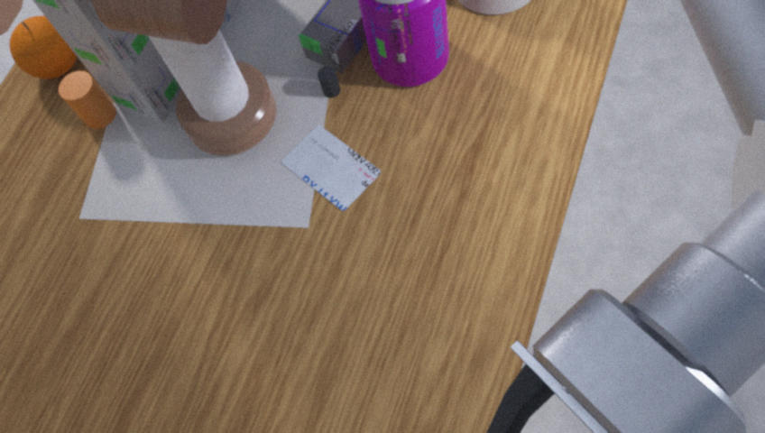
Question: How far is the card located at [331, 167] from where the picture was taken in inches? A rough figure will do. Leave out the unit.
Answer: 28

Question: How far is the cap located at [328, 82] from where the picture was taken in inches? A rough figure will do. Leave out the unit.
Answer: 28

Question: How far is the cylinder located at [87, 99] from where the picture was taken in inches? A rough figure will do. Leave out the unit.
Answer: 28

